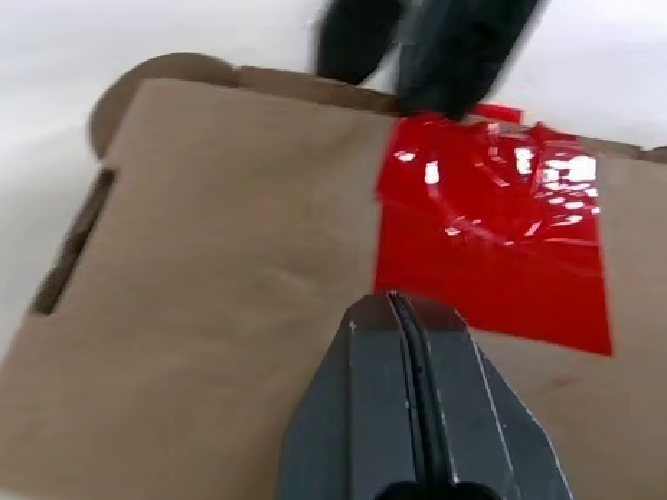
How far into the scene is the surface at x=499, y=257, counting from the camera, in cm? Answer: around 10.8 centimetres
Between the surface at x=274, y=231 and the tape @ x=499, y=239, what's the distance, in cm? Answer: around 4.3 centimetres
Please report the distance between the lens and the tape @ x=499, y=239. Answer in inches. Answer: around 4.3 inches
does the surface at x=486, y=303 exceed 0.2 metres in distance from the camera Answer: no
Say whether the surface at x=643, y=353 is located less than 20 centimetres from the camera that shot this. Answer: yes
